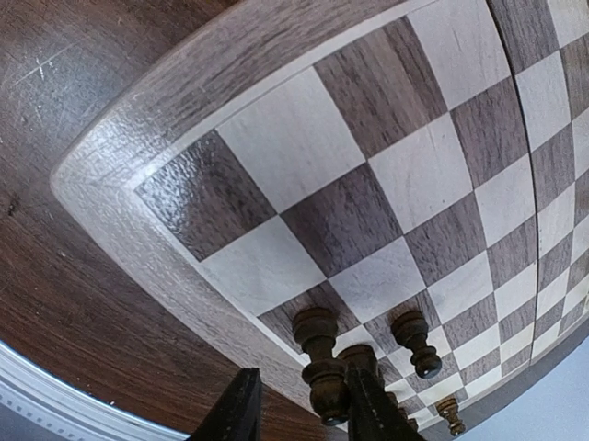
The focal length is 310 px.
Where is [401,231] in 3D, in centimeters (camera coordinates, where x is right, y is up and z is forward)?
(3.4, -0.5, 9.9)

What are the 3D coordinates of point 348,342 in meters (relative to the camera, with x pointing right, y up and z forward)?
(0.021, -0.052, 0.123)

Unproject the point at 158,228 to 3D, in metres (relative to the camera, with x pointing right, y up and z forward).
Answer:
(-0.042, -0.003, 0.087)

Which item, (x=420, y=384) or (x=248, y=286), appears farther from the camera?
(x=420, y=384)

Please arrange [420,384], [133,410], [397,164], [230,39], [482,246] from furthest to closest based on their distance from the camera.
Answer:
1. [133,410]
2. [420,384]
3. [482,246]
4. [397,164]
5. [230,39]

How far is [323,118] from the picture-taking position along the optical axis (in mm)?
78

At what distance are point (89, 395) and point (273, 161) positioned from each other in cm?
22.0

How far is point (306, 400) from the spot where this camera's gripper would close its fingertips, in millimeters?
66

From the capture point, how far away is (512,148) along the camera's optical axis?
9.0cm

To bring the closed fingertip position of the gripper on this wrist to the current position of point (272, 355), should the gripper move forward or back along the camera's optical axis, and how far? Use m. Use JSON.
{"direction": "forward", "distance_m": 0.029}

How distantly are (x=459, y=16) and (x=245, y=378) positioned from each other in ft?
0.402

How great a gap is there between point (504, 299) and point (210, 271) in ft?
0.453

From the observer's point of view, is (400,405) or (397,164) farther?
(400,405)

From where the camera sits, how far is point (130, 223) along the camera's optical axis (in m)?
0.085

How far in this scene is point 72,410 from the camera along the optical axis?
0.173 meters

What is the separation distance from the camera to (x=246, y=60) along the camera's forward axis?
0.225 feet

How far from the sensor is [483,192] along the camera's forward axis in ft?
0.317

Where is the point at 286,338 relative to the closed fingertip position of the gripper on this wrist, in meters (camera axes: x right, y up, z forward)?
(-0.007, 0.007, 0.025)

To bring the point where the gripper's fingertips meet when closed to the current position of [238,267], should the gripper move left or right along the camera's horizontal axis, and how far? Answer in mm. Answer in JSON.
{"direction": "left", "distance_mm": 21}

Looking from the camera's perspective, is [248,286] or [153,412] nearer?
[248,286]

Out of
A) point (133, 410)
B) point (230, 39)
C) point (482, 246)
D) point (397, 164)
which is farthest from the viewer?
point (133, 410)

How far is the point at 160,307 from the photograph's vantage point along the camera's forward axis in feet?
0.436

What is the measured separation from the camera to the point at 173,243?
0.090m

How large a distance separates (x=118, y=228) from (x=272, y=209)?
1.90 inches

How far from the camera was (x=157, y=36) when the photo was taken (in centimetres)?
8.2

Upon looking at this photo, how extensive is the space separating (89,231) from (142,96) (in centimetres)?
4.6

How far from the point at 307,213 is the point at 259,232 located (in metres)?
0.015
